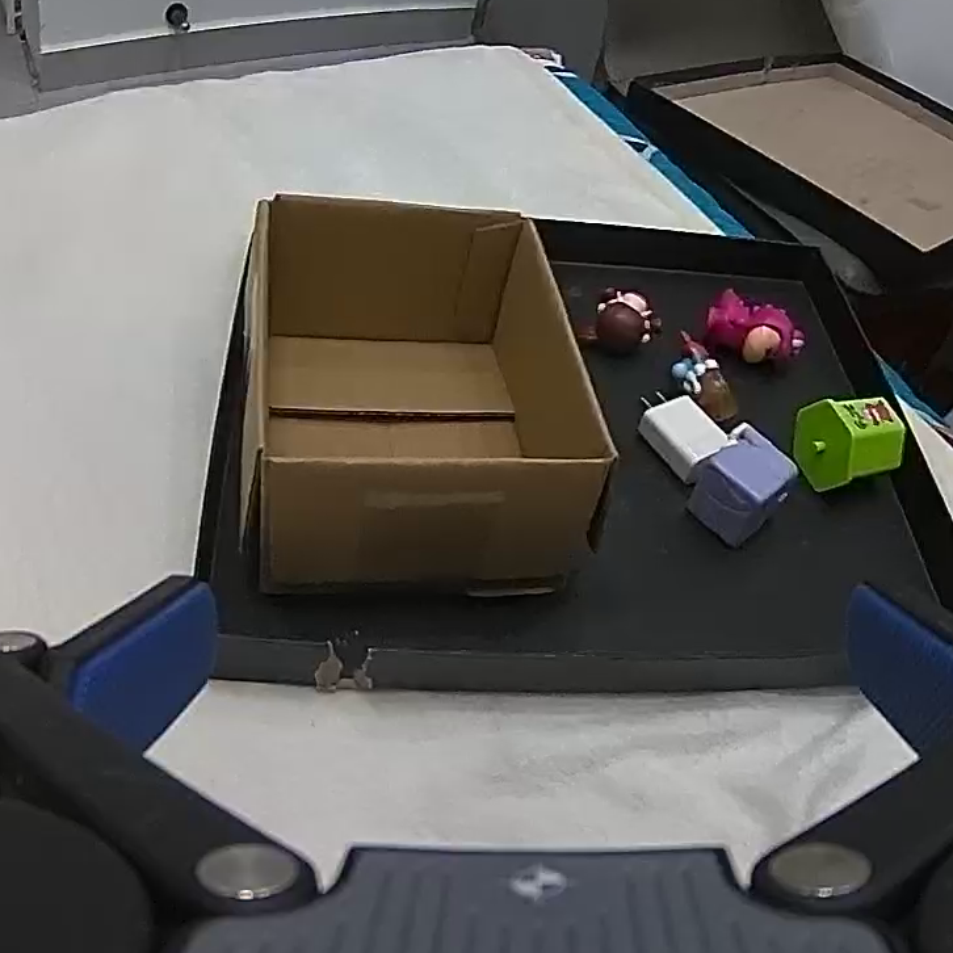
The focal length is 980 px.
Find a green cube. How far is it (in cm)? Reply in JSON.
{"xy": [840, 439], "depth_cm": 55.7}
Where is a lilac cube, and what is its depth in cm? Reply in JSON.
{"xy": [744, 481], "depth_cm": 51.4}
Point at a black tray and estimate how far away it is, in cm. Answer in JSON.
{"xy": [672, 611], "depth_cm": 49.3}
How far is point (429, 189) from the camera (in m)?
0.748
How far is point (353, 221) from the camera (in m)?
0.541
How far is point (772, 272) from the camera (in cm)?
73.3
